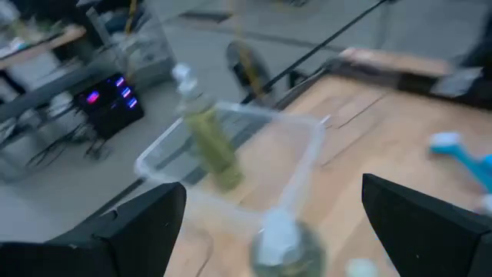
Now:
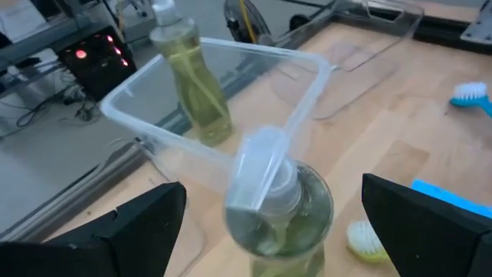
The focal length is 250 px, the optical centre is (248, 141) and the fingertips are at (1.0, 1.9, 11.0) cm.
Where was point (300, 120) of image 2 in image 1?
[300, 183]
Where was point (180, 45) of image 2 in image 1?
[199, 114]
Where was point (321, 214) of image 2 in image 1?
[317, 261]
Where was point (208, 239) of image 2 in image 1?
[230, 274]
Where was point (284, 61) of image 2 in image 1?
[283, 122]
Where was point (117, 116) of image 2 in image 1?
[149, 173]
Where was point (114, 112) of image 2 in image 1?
[147, 169]
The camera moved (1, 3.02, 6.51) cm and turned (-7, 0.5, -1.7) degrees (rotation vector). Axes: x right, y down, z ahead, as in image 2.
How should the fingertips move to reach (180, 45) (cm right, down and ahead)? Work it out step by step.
In image 1: (199, 114)
Lens distortion: small
With the camera's turn undone = (199, 114) rotated by (7, -0.5, 1.7) degrees = (197, 81)
Disparity in y = 81 − 45 = 36 px
Pixels from centre = 81 − 141 = -60 px
Depth = (focal length × move down − pixels from centre × move ahead) / disparity = (250 × 3.02 − (-60) × 6.51) / 36 = (755 − (-390.6)) / 36 = 1145.6 / 36 = 31.8 cm
Right of the camera = (x − centre x) × depth / focal length = (180 − 248) × 31.8 / 250 = -8.6 cm
Down from the camera = (y − centre y) × depth / focal length = (45 − 141) × 31.8 / 250 = -12.2 cm
From the fingertips = (right, down, depth) − fingertips = (-8.6, -12.2, 31.8) − (1.0, 1.9, 11.0) = (-9.6, -14.1, 20.8) cm
Would closing now pinch that exact spot? no
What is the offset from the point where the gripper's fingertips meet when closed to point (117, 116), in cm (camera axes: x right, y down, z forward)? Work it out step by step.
In image 1: (149, 173)
Lens distortion: small
With the camera's turn undone = (149, 173) rotated by (7, -0.5, 1.7) degrees = (147, 139)
Disparity in x = 147 − 117 = 30 px
Pixels from centre = 147 − 248 = -101 px
Depth = (focal length × move right − pixels from centre × move ahead) / disparity = (250 × 1 − (-101) × 6.51) / 30 = (250 − (-657.51)) / 30 = 907.51 / 30 = 30.3 cm
Right of the camera = (x − centre x) × depth / focal length = (117 − 248) × 30.3 / 250 = -15.9 cm
Down from the camera = (y − centre y) × depth / focal length = (116 − 141) × 30.3 / 250 = -3.0 cm
From the fingertips = (right, down, depth) − fingertips = (-15.9, -3.0, 30.3) − (1.0, 1.9, 11.0) = (-16.9, -4.9, 19.3) cm
Would closing now pinch that exact spot? no
